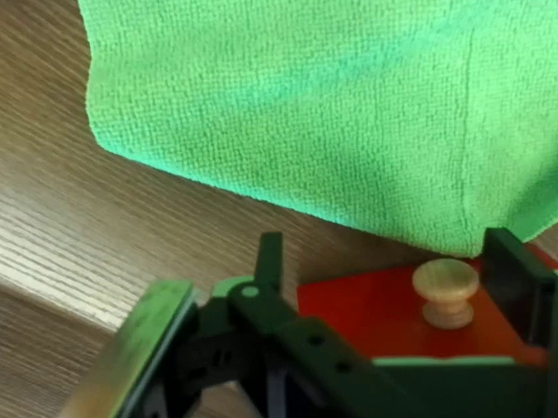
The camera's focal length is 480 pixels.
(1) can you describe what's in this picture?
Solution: a bright green cloth lies on a brown wood-grain surface. below it, a black gripper is around a red piece with a small round wooden knob on it.
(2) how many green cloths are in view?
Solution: there's one green cloth.
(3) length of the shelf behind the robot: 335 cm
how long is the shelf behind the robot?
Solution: 335 cm
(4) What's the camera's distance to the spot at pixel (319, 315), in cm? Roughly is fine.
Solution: Seen from the camera, the spot at pixel (319, 315) lies at a depth of 12 cm.
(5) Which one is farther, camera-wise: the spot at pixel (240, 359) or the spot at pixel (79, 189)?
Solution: Measured from the camera, the farther of the spot at pixel (240, 359) and the spot at pixel (79, 189) is the spot at pixel (79, 189).
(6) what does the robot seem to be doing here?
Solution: grasping a red piece by its knob, it seems
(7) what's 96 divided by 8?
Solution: 96 divided by 8 is 12.
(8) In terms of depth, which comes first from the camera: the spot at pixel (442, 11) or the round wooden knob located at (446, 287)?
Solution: When the spot at pixel (442, 11) and the round wooden knob located at (446, 287) are compared by distance to the camera, the closer is the round wooden knob located at (446, 287).
